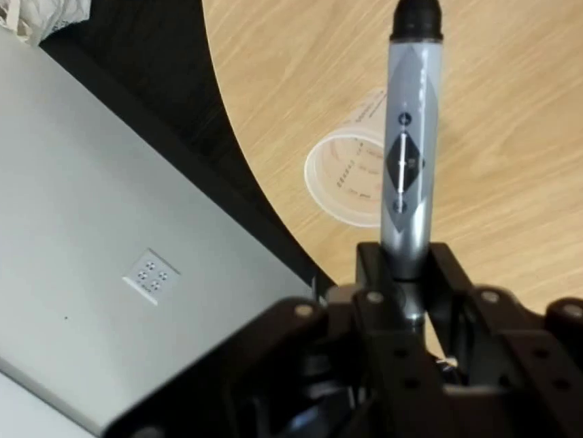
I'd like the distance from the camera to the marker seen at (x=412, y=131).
5.8 in
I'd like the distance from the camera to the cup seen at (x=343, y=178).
17.5 in
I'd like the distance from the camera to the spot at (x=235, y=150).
61.2 in
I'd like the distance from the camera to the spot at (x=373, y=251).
6.3 in
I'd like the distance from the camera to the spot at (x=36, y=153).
51.4 in
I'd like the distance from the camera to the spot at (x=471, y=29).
15.7 in
